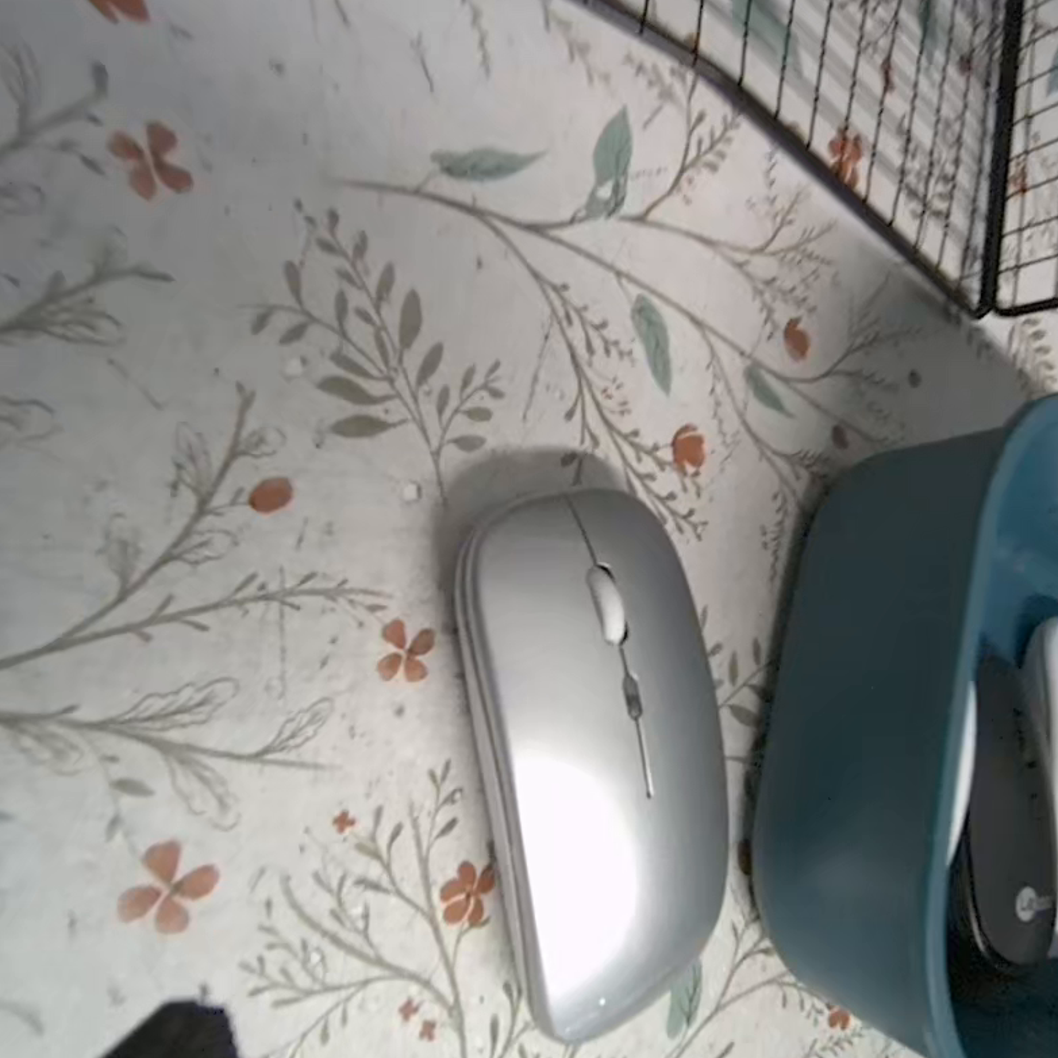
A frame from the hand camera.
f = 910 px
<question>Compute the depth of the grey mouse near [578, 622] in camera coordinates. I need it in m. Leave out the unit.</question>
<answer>0.182</answer>
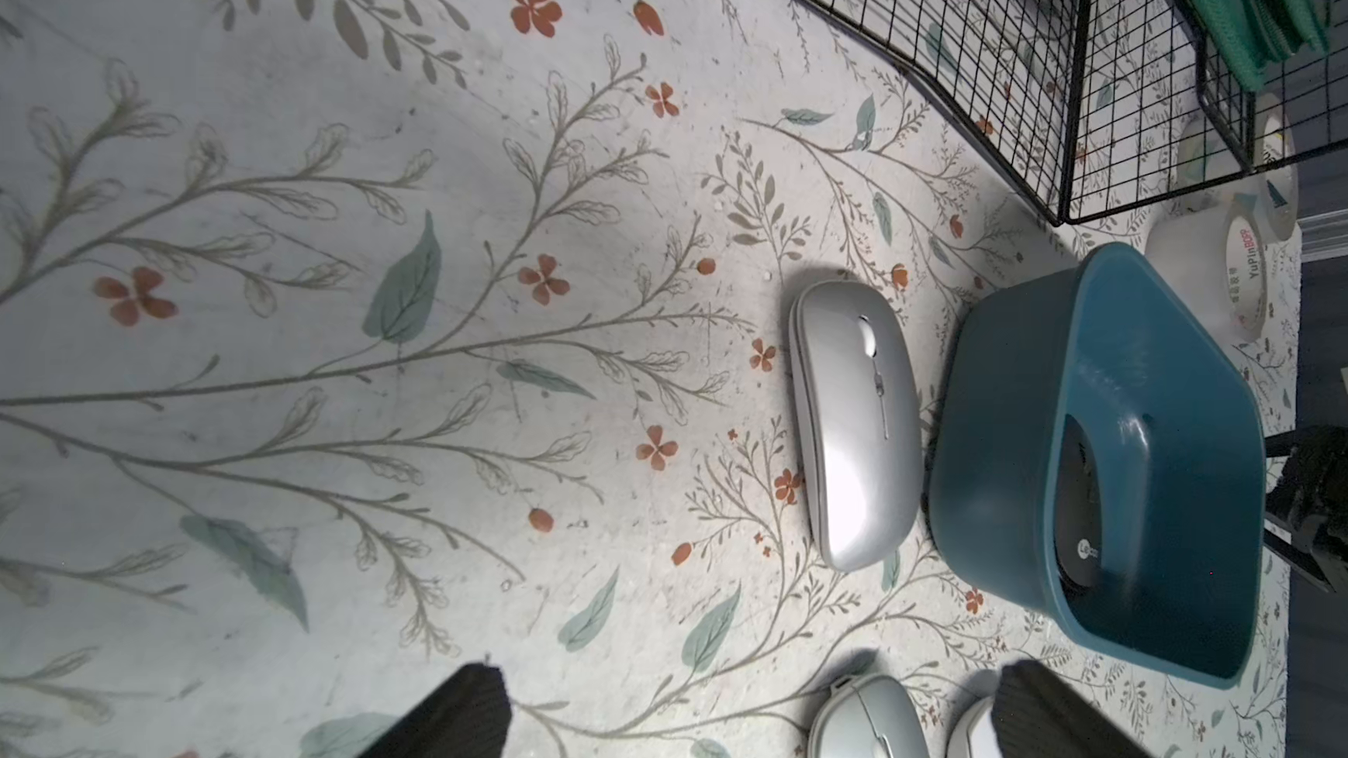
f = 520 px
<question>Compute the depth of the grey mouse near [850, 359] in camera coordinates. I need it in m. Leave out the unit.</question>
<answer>0.199</answer>
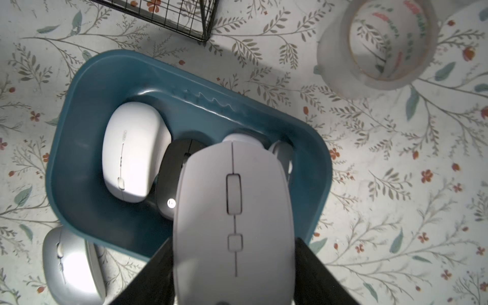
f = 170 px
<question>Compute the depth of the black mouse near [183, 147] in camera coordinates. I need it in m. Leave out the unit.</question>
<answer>0.194</answer>
